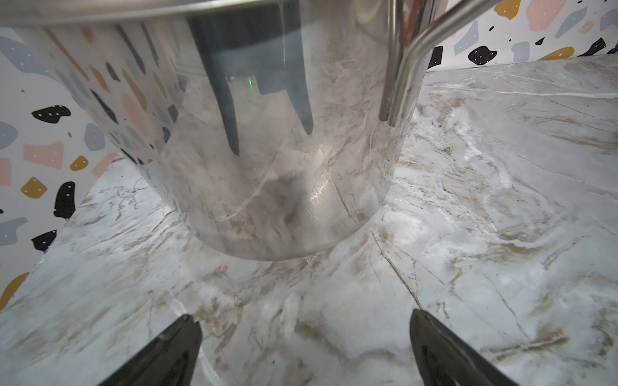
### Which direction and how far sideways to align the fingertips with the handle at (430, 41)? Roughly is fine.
Right: 56 mm

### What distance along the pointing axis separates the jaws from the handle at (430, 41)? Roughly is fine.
54 mm

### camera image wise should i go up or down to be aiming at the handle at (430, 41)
Up

